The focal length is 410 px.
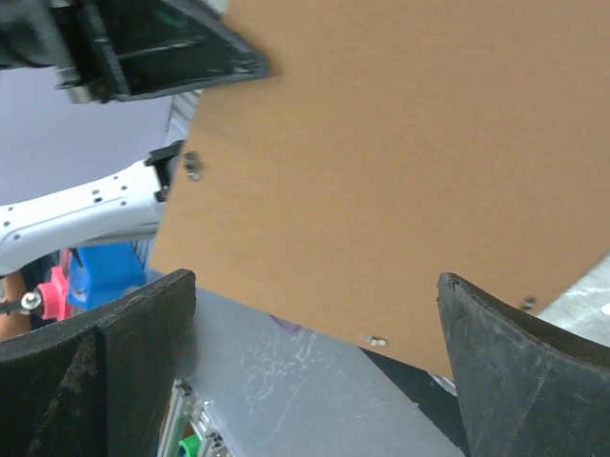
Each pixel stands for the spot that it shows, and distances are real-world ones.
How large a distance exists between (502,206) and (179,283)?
0.747 feet

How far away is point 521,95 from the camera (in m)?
0.23

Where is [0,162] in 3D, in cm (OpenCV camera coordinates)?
(-46.5, -10.2, 65.6)

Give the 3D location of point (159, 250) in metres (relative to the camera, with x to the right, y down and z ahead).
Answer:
(-0.110, 0.017, 0.322)

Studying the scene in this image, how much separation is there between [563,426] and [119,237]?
57.2 centimetres

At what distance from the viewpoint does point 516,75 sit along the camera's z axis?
227 mm

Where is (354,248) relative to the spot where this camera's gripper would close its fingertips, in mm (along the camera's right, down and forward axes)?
(33, -3, 158)

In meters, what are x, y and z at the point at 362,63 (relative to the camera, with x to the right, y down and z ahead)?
(0.033, -0.094, 0.232)

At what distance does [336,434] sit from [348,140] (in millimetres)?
414

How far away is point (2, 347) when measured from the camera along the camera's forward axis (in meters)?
0.08

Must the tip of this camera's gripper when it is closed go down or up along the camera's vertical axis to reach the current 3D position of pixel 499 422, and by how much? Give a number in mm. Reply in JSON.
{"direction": "down", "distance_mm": 26}

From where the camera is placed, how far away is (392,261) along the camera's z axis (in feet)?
1.02

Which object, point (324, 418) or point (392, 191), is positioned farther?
point (324, 418)

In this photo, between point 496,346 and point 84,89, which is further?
point 84,89

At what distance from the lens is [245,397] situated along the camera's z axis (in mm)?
679

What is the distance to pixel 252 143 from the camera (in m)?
0.27

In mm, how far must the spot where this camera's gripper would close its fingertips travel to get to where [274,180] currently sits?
142

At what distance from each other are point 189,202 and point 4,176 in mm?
543

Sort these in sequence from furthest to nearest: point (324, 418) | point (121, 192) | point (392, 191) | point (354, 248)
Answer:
point (324, 418), point (121, 192), point (354, 248), point (392, 191)

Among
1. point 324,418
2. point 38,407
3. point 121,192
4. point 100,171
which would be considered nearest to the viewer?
point 38,407

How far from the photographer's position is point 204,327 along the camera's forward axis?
0.76 meters

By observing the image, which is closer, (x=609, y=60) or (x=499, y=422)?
(x=499, y=422)

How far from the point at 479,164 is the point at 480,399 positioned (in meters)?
0.19

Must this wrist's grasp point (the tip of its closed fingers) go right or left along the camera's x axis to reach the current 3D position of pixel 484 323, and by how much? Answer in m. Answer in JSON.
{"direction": "right", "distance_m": 0.041}

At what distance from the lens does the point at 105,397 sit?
0.308 ft

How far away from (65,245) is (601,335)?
0.53 m

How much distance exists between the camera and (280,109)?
0.25 meters
